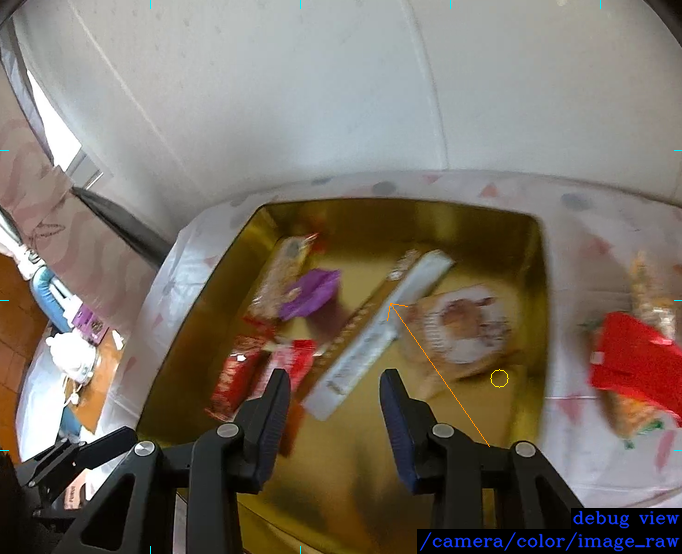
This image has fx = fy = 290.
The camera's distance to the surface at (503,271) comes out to 21 centimeters.
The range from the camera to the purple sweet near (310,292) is 24 centimeters.
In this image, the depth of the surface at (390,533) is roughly 13 centimeters.
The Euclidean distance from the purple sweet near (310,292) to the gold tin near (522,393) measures 18 centimeters.
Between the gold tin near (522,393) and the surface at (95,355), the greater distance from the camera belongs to the surface at (95,355).
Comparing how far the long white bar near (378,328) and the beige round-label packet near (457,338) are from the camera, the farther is the long white bar.
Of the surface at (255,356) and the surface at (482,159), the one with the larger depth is the surface at (482,159).
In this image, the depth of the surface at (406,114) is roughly 27 centimeters.
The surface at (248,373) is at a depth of 22 centimeters.
